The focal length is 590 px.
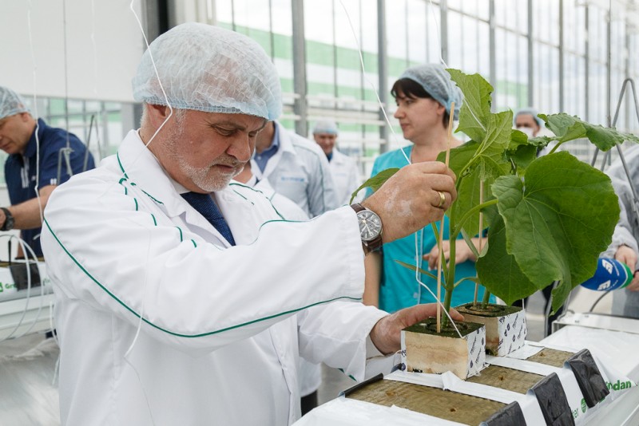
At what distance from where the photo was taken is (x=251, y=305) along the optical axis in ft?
2.51

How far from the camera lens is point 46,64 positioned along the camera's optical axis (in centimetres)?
253

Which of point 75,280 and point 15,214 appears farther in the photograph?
point 15,214

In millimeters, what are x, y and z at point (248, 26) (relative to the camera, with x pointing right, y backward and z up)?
(-641, -5316, 1672)

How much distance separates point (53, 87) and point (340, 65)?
4.21 metres

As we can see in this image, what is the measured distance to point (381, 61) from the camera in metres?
6.75

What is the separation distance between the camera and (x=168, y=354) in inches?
36.3

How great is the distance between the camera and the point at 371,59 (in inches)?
265

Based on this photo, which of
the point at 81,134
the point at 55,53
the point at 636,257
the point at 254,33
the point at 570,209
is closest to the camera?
the point at 570,209

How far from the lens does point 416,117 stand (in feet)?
6.57

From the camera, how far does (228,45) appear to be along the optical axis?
1.01 metres

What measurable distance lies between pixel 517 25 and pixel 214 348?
30.0 feet

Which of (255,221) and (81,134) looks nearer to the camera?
(255,221)

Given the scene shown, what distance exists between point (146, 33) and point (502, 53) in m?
6.70

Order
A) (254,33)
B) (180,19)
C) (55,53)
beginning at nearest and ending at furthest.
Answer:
(55,53) < (180,19) < (254,33)

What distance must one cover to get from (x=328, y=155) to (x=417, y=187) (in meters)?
4.41

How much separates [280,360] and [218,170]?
1.19 ft

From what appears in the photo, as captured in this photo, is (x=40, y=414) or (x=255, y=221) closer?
(x=255, y=221)

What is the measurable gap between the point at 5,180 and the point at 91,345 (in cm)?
195

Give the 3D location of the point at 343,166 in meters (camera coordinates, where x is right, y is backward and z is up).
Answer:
(0.21, -5.02, 0.40)

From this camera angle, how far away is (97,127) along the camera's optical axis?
8.41 ft

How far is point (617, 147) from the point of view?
126cm

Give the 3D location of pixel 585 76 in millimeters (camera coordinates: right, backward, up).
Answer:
(5051, -11281, 2590)
